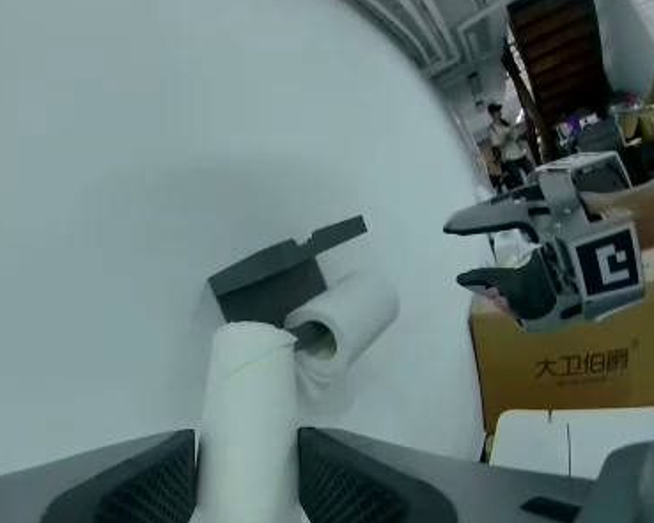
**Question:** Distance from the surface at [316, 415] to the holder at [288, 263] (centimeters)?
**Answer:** The distance is about 22.1 cm.

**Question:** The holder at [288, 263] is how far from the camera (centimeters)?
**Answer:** 21.7 cm.

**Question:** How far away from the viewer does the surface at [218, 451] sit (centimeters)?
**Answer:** 7.9 cm from the camera.

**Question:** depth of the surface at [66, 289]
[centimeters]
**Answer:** It's roughly 14.5 cm from the lens.

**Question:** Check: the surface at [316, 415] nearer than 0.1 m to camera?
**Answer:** no

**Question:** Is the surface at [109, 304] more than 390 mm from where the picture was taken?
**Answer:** no

